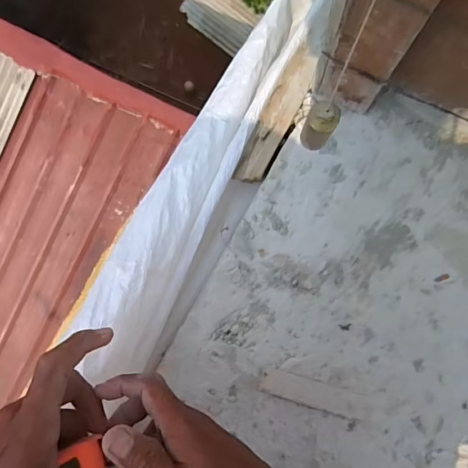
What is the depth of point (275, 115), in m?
0.476
